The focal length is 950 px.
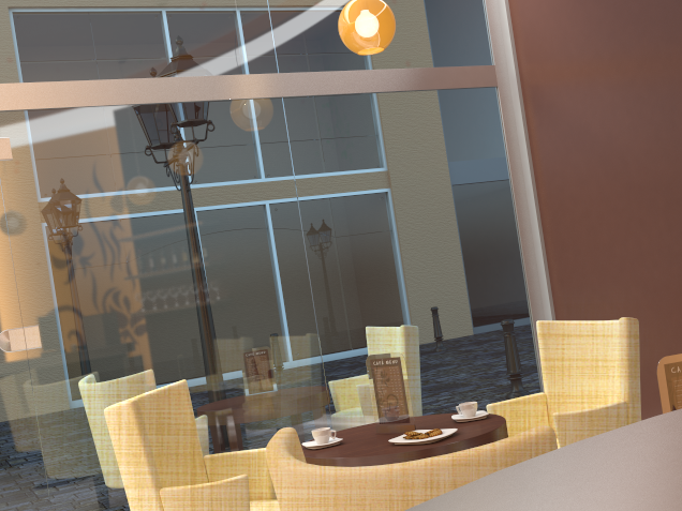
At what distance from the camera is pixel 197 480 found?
161 inches

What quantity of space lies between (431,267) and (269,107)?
1.42m

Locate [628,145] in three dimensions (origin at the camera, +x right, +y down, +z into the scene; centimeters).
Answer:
(166, -64, 546)

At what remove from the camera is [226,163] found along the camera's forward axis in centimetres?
557

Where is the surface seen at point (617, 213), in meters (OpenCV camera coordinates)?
(1.65, -0.25, 5.62)

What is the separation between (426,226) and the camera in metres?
6.06

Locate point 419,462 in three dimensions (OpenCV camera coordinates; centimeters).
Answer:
(13, 35, 161)

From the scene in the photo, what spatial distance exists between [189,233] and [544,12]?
2.64 meters

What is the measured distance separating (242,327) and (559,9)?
2.76 m

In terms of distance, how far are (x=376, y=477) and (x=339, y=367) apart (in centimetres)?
411

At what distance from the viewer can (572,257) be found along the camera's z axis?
19.9ft

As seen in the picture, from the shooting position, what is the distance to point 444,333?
19.8ft

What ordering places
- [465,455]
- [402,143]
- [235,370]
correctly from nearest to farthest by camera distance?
1. [465,455]
2. [235,370]
3. [402,143]

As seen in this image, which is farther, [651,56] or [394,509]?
[651,56]

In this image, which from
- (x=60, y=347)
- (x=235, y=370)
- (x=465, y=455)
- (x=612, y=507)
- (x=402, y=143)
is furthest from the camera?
(x=402, y=143)

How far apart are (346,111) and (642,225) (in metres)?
1.91

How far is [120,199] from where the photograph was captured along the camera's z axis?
5.30 metres

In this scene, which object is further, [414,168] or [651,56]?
[414,168]

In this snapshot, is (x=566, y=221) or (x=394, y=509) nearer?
(x=394, y=509)

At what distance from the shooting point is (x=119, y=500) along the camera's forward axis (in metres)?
5.14

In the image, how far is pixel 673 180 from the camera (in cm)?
516

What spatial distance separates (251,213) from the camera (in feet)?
18.4

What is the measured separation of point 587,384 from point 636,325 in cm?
55
